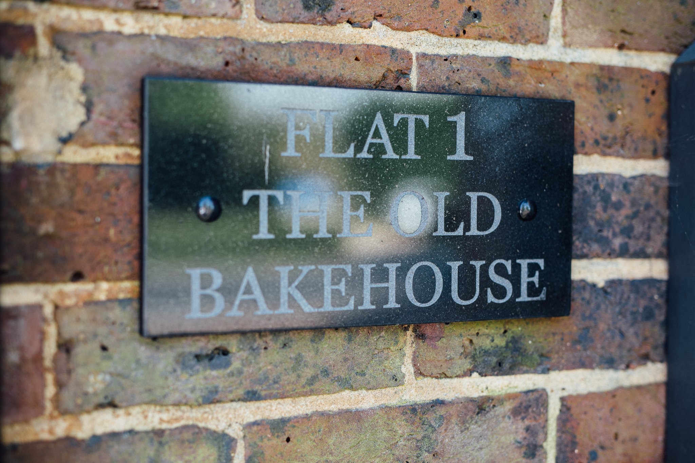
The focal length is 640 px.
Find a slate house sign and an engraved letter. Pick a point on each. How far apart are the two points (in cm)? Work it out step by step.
Slate house sign: pixel (350, 207), depth ≈ 37.8 cm
Engraved letter: pixel (205, 291), depth ≈ 36.0 cm
Difference in the image plane ≈ 9.4 cm
Depth difference = 37.8 - 36.0 = 1.8 cm
Distance = sqrt(difference in the image plane^2 + depth difference^2) = sqrt(9.4^2 + 1.8^2) = 9.6 cm
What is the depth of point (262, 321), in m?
0.368
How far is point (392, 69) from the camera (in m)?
0.401
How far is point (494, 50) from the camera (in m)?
0.416
